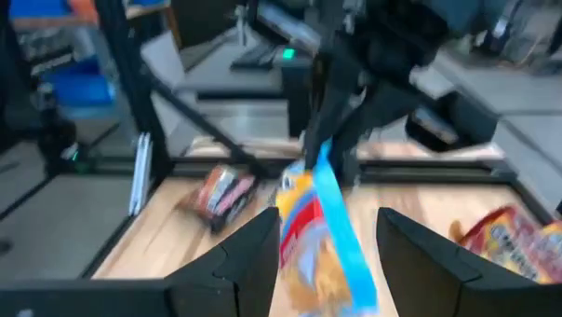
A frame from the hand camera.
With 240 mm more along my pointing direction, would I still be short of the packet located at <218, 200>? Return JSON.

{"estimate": true}

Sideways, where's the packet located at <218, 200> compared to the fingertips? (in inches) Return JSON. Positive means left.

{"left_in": 6.2}

